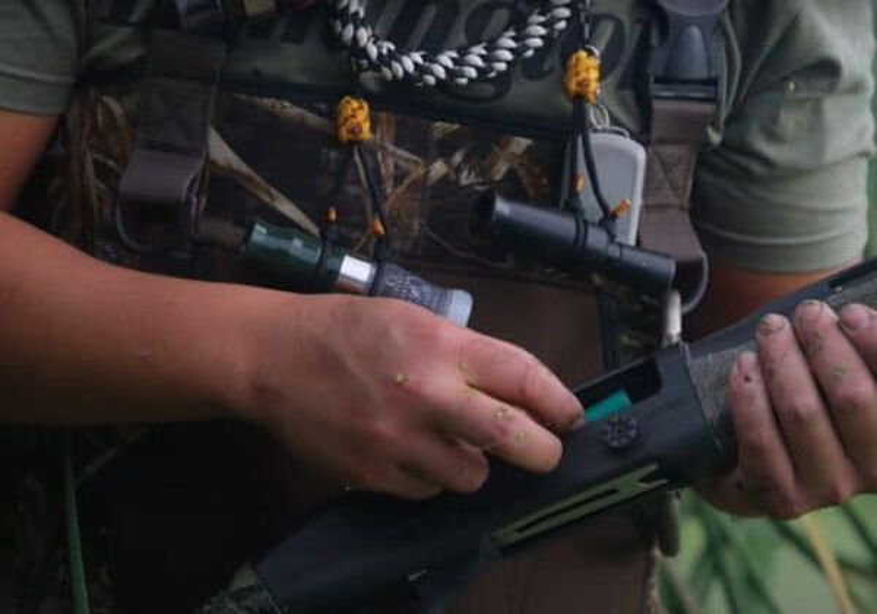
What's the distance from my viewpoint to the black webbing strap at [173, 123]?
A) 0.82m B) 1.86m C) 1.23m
C
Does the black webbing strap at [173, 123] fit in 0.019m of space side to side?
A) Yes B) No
B
